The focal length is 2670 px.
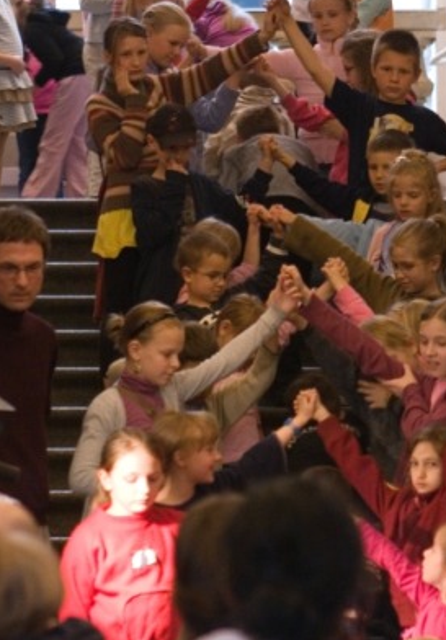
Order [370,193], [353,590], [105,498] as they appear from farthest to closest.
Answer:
[370,193] → [105,498] → [353,590]

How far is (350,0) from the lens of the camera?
1176 cm

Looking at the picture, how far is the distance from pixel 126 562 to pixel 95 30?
20.6 ft

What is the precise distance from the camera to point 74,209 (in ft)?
40.2

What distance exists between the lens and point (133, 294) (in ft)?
33.6

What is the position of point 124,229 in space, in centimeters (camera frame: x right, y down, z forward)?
(-37, -34, 1012)

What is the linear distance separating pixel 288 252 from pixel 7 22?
163 inches

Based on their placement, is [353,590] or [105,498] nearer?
[353,590]

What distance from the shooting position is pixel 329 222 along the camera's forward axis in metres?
10.2

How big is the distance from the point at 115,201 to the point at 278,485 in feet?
20.3

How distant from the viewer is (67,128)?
1497cm

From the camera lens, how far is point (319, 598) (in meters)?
4.02

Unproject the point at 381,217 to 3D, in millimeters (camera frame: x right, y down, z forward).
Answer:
(622, -400, 10490)

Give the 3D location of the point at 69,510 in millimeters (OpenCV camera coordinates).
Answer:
(-540, 669, 9409)

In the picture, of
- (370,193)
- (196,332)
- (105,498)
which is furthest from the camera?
(370,193)

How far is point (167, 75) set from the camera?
424 inches

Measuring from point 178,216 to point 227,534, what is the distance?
5.99 metres

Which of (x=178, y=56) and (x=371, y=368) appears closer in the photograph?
(x=371, y=368)

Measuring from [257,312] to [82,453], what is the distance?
1207mm

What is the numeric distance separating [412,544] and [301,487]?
4110 millimetres

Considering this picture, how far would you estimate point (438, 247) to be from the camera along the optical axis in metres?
9.33

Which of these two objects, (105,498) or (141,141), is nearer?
(105,498)

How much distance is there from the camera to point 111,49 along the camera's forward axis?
34.3 feet
